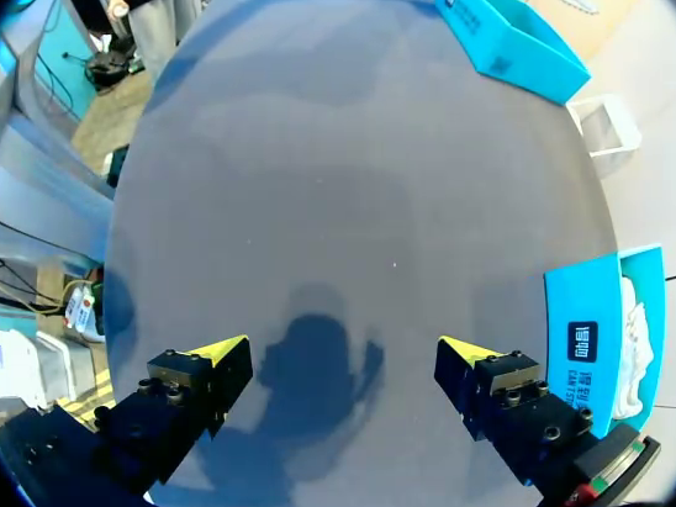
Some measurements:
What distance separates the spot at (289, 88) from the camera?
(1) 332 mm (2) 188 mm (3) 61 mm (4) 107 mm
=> 1
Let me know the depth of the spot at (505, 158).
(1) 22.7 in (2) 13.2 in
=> 2
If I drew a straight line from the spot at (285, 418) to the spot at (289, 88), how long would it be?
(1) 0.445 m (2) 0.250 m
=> 1
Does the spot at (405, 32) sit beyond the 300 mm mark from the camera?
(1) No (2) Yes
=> 2
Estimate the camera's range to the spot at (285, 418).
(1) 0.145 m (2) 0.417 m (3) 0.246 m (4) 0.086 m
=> 3
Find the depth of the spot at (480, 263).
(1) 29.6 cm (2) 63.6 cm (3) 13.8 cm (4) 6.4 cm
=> 1
